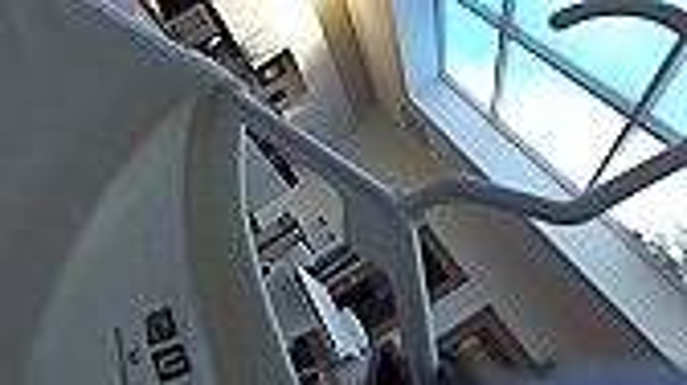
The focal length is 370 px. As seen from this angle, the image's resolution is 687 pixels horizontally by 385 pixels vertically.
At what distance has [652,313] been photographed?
2714 millimetres

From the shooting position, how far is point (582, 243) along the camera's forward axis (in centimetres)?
307.1

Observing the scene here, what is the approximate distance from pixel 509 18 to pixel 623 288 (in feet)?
7.812

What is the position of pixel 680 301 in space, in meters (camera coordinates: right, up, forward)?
(2.554, -0.733, 2.715)

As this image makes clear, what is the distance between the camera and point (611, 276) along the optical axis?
2.899m

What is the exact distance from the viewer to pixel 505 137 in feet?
12.432

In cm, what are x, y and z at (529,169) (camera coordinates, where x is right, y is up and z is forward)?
(185.1, 31.8, 354.6)

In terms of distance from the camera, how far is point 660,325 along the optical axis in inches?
104.87

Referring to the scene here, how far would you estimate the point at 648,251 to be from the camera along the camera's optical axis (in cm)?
285.1

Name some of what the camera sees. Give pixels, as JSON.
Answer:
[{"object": "window", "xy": [554, 92]}, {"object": "hanger", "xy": [480, 194]}]

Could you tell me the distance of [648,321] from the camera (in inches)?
106.11

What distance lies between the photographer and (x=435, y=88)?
4.329m
